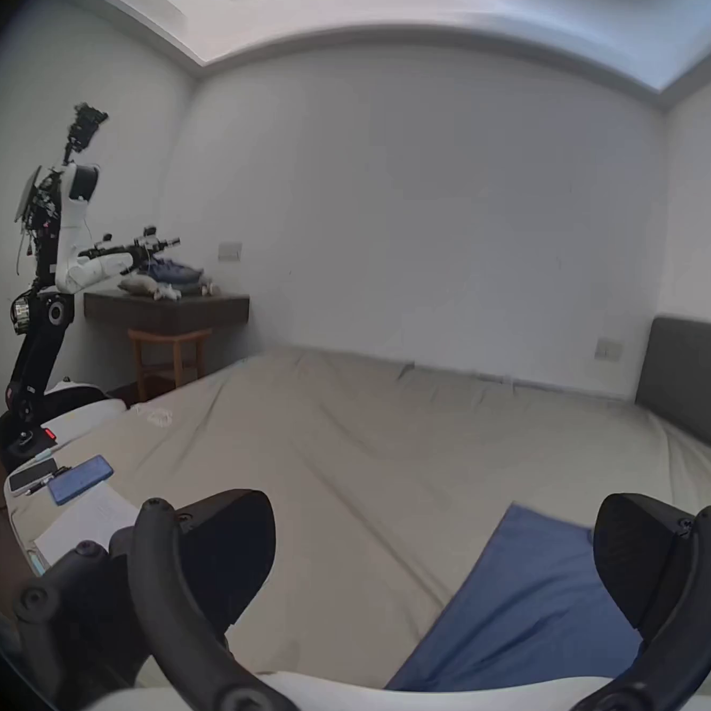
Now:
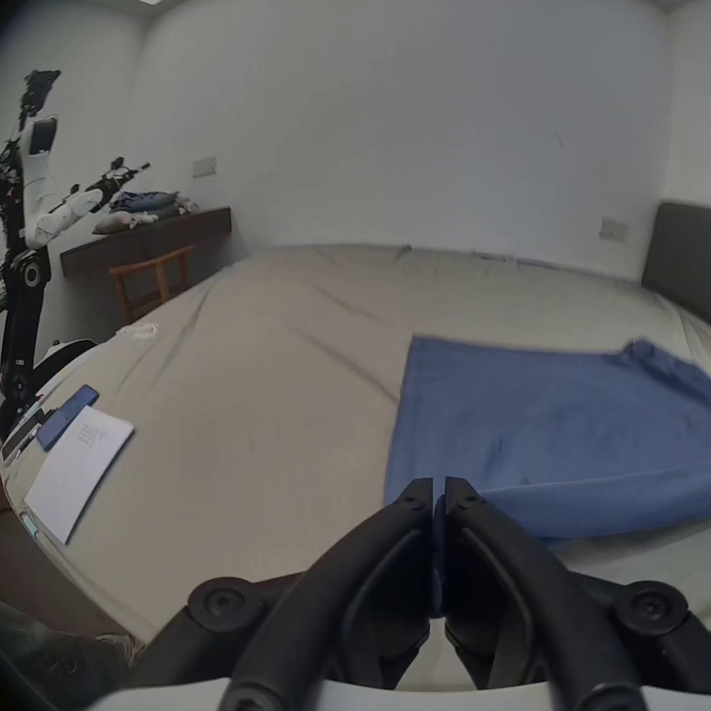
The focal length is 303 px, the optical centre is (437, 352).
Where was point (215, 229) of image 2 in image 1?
[233, 318]
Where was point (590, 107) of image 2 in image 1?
[590, 230]
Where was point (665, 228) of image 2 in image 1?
[659, 345]
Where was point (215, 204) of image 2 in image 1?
[235, 290]
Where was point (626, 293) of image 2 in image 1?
[618, 417]
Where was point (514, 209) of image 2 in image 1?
[513, 332]
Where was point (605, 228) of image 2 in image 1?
[600, 348]
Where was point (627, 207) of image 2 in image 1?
[622, 326]
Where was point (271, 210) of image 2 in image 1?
[287, 310]
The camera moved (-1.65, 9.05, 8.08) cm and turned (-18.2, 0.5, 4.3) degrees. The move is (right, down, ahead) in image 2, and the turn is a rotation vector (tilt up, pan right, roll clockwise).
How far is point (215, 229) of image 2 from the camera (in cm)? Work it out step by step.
Same point in image 1: (233, 318)
Lens distortion: too large to triangulate
Estimated depth ~ 116.2 cm
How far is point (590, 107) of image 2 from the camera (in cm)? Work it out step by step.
Same point in image 1: (590, 230)
Lens distortion: too large to triangulate
Estimated depth ~ 103.1 cm
